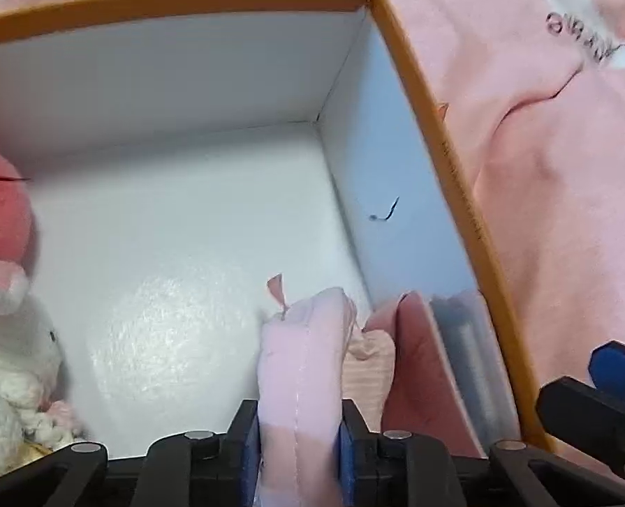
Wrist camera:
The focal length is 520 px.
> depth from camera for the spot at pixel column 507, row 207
The distance from the camera to the spot at pixel column 507, row 207 is 26.8 cm.
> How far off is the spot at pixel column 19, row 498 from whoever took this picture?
The range from the camera to the spot at pixel column 19, row 498 is 7.3 cm.
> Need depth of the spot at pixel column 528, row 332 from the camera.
The spot at pixel column 528, row 332 has a depth from the camera of 23.6 cm.
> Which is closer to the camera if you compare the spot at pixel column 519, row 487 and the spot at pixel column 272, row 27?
Between the spot at pixel column 519, row 487 and the spot at pixel column 272, row 27, the lens is nearest to the spot at pixel column 519, row 487.
